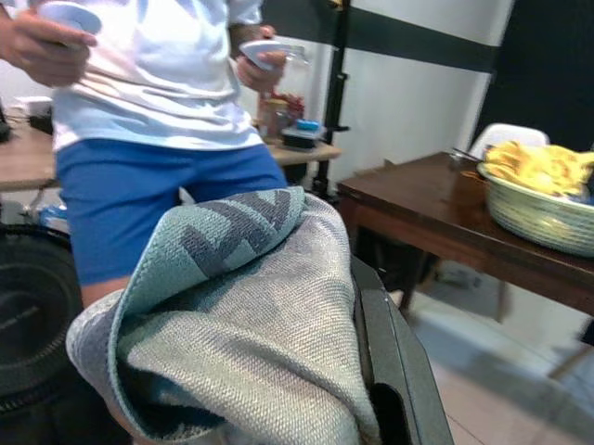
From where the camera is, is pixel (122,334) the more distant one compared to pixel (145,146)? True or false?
false
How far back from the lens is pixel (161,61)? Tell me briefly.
Approximately 574 millimetres.
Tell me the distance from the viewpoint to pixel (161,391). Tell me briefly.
Looks like 66 millimetres.
